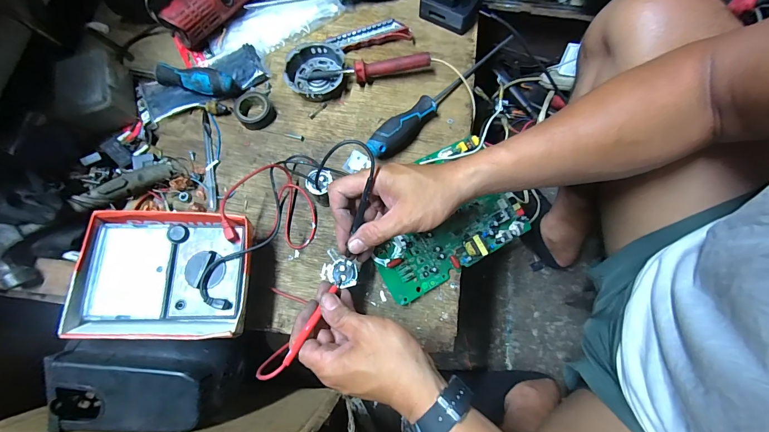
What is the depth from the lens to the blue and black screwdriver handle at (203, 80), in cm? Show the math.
Edges: (155, 73), (240, 87)
Physical size across the line of sight ≈ 12.1 cm
Apparent size = √((240 - 155)² + (87 - 73)²) = 86 px
Focal length ≈ 340 px
Distance from the camera = focal length · physical size / apparent size = 340 · 12.1 / 86 = 47.8 cm
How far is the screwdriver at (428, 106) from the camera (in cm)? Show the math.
Edges: (374, 155), (512, 34)
Physical size across the line of sight ≈ 25.3 cm
Apparent size = √((512 - 374)² + (155 - 34)²) = 184 px
Distance from the camera = focal length · physical size / apparent size = 340 · 25.3 / 184 = 46.8 cm
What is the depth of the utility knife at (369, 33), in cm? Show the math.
Edges: (325, 42), (409, 28)
Physical size across the line of sight ≈ 12.8 cm
Apparent size = √((409 - 325)² + (42 - 28)²) = 85 px
Distance from the camera = focal length · physical size / apparent size = 340 · 12.8 / 85 = 51.2 cm
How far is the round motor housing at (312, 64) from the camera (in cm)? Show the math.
Edges: (283, 75), (345, 75)
Physical size across the line of sight ≈ 8.8 cm
Apparent size = 345 - 283 = 62 px
Distance from the camera = focal length · physical size / apparent size = 340 · 8.8 / 62 = 48.3 cm
